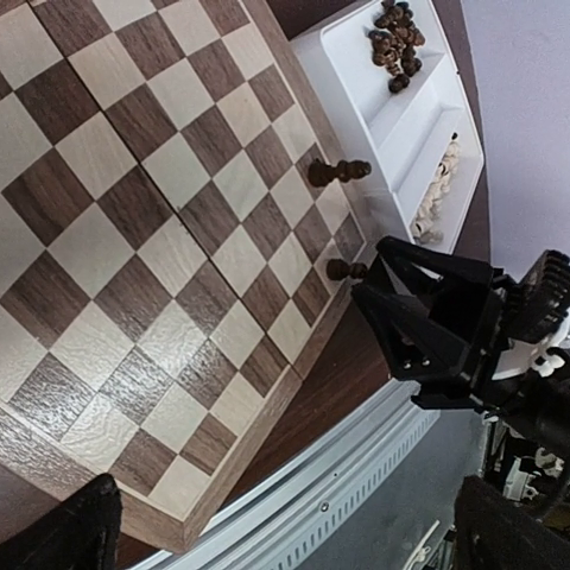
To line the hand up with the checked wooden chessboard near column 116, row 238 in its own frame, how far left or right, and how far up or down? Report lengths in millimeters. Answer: left: 78 millimetres, up: 42 millimetres
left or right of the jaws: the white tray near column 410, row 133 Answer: right
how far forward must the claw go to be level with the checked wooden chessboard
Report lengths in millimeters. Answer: roughly 99 millimetres
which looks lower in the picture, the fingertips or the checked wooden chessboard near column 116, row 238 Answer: the fingertips
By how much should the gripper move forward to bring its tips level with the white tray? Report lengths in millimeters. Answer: roughly 380 millimetres
